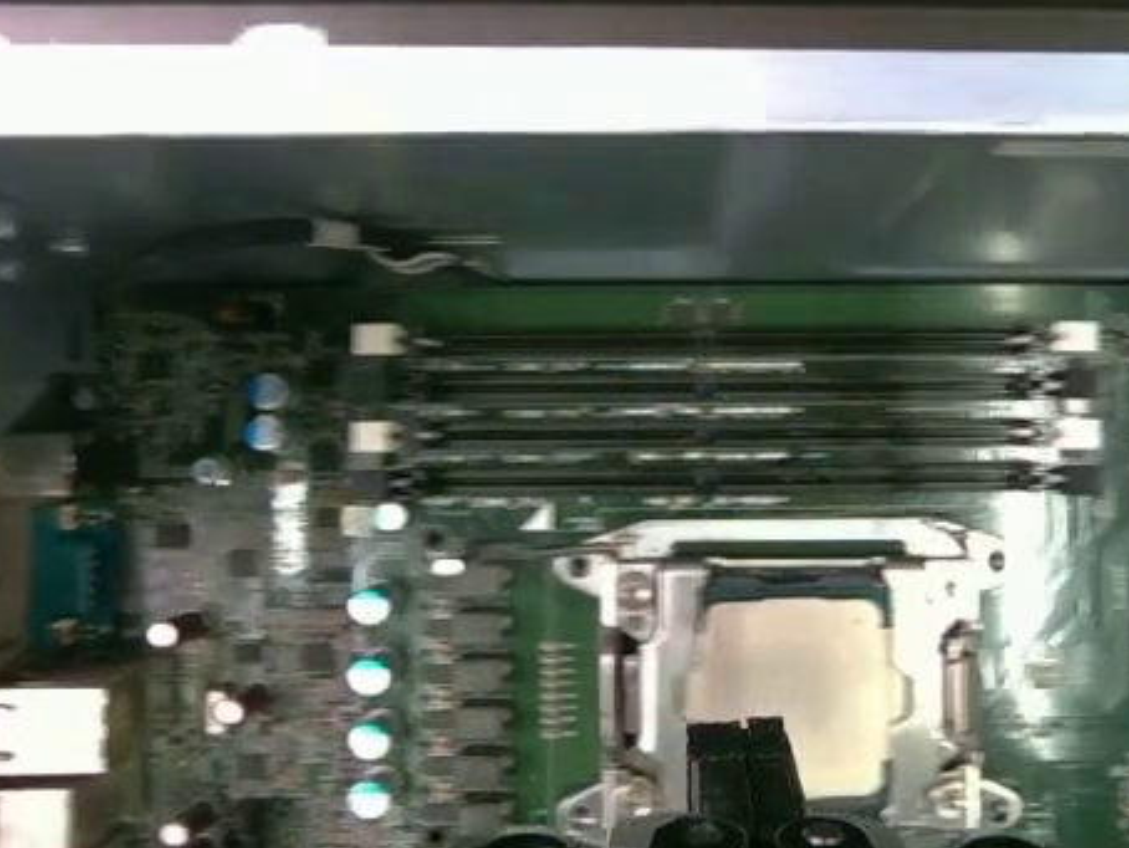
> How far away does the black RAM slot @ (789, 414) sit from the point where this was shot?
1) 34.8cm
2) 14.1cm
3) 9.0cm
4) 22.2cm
4)
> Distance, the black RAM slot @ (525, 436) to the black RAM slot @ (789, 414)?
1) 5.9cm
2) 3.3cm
1)
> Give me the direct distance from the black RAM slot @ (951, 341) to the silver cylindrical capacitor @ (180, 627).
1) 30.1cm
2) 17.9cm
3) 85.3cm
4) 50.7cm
2)
